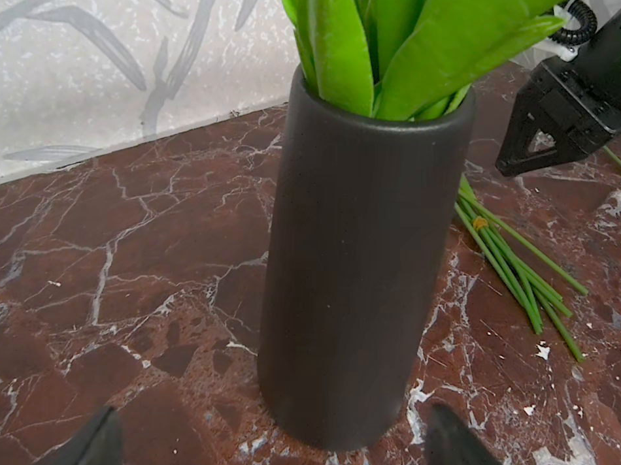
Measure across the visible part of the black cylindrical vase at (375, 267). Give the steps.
True size ≈ 7.8 cm
Endpoints: (269, 250), (436, 277)
Apparent size = sqrt((436 - 269)^2 + (277 - 250)^2) = 169 px
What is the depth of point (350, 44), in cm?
13.8
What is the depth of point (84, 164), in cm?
48.8
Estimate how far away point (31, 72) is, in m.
0.465
